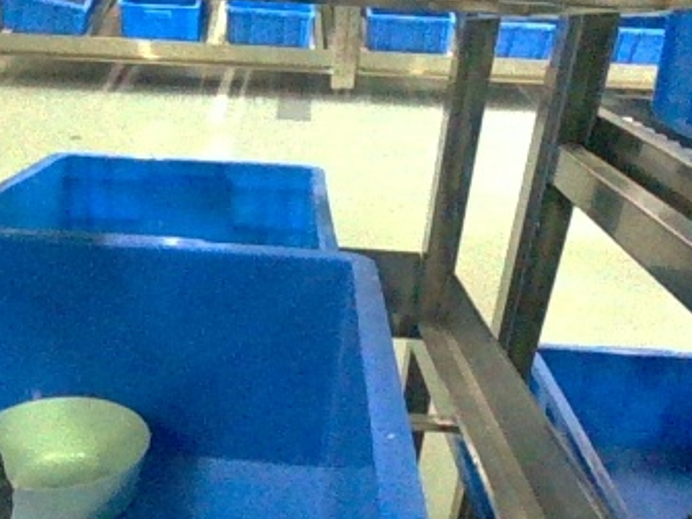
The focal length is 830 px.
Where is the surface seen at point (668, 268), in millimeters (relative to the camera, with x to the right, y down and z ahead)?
(250, 8, 671)

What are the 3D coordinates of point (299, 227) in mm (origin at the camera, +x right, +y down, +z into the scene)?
(-55, -36, 977)

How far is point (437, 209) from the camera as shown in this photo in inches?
37.28

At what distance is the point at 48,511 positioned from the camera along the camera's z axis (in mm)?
494

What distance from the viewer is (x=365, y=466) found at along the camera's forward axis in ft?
1.192

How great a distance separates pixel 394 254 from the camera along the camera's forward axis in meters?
0.980

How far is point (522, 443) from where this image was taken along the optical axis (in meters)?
0.716

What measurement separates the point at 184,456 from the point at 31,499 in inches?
5.61

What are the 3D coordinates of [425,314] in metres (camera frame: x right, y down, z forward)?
(0.089, 0.064, 0.960)

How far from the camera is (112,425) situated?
589mm

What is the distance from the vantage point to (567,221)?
944 mm

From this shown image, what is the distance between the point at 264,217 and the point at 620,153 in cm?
39.0

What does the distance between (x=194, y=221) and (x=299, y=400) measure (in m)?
0.420

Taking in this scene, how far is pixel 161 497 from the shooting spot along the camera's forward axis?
56.4 cm

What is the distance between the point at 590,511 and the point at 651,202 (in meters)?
0.295

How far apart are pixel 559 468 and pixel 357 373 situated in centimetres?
29.9

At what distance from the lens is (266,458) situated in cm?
61.5
